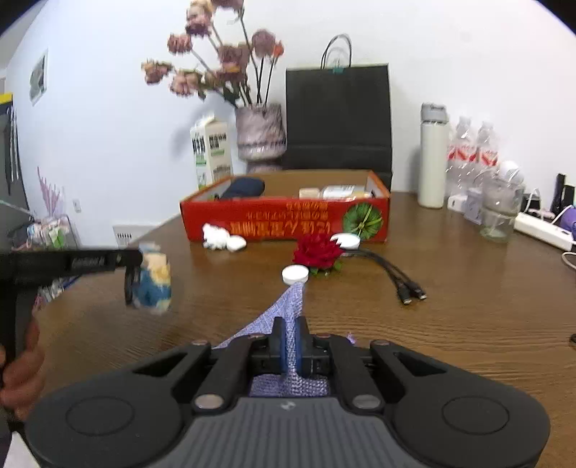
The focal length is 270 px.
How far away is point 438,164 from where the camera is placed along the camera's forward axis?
48.3cm

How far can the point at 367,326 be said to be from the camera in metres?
0.23

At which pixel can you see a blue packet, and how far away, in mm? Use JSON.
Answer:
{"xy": [153, 279], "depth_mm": 183}

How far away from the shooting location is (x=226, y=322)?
9.95 inches

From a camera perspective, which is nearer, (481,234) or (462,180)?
(481,234)

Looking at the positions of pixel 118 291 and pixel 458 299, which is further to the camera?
pixel 118 291

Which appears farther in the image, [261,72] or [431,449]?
[261,72]

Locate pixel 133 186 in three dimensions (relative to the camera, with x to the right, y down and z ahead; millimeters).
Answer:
(-673, -315, 983)

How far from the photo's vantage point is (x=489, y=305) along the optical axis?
0.23 metres

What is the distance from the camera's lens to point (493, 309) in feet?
0.75

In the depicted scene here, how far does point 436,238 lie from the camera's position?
0.39 meters

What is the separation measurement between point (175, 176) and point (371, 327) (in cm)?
90.4

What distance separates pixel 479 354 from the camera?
0.18 meters

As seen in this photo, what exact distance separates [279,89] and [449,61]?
1.566ft

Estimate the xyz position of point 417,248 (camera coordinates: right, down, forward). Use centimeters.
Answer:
(18.8, -1.6, 36.3)

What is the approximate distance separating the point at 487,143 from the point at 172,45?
82.8 centimetres

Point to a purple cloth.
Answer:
(288, 306)

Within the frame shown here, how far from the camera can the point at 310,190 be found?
1.801 feet

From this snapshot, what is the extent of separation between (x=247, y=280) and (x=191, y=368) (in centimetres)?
24.8
